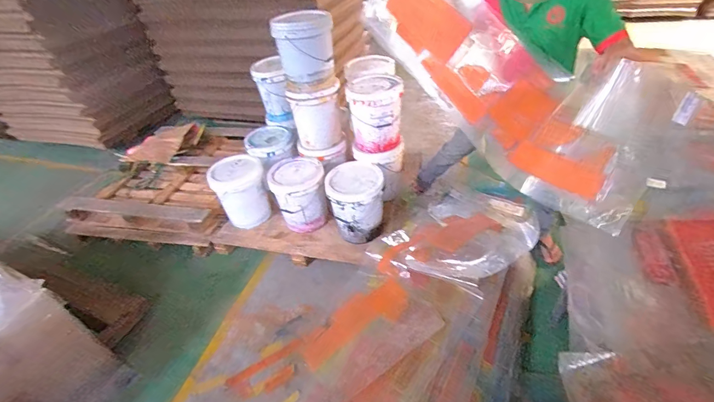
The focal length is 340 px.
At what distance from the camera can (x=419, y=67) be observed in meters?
1.592

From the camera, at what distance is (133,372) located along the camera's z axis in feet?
4.938

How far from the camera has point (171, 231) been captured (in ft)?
6.911

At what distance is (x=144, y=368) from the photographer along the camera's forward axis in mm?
1665

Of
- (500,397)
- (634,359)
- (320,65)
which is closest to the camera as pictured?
(634,359)

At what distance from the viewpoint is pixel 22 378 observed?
1.115m

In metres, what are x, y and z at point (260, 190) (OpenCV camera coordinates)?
(-0.556, -0.058, 1.962)

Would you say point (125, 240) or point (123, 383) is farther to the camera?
point (125, 240)

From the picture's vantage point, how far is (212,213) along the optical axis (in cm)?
212.6

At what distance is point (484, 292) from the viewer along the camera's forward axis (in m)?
1.431

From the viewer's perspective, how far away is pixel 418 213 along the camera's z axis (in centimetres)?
197.5

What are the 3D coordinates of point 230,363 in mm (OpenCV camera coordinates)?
(-563, 724, 1514)

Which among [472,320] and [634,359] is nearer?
[634,359]

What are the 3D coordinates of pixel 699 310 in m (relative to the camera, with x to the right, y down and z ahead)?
(0.740, 0.237, 0.736)

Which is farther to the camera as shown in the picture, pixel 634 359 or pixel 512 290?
pixel 512 290

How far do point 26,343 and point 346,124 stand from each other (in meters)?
1.689

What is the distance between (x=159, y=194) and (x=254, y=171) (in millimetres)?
884

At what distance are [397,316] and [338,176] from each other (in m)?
0.769

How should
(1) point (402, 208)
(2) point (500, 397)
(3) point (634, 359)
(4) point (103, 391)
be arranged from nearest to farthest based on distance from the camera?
(3) point (634, 359)
(2) point (500, 397)
(4) point (103, 391)
(1) point (402, 208)

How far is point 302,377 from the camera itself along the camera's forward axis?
4.626 feet

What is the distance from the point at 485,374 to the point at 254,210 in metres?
1.441

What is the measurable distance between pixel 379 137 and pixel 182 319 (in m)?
1.463

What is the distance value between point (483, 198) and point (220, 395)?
1.768 m
